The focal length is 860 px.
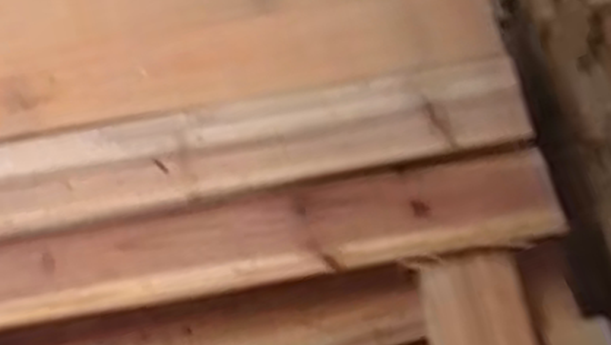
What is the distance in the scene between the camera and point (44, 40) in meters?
0.620

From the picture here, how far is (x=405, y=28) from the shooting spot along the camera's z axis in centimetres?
62.1

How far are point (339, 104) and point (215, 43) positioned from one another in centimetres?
10.2

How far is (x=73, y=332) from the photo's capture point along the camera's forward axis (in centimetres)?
62.2

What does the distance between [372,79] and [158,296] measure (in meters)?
0.212

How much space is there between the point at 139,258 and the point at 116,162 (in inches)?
2.67

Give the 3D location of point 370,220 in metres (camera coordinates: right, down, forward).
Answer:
(0.045, 0.033, 0.607)

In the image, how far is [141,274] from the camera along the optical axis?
58.8 cm

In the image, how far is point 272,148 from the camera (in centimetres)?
59.3

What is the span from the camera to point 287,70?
61.4 cm

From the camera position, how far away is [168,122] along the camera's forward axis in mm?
601

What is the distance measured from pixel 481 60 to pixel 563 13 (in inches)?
12.95

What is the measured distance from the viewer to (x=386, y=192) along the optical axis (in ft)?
1.994

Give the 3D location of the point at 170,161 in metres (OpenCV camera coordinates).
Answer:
(-0.094, -0.008, 0.593)

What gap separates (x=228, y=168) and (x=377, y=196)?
10.7cm

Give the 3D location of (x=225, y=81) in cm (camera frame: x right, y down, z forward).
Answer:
(-5.7, -6.6, 61.2)

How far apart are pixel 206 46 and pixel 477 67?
0.640 feet

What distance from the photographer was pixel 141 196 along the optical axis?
58.6 centimetres
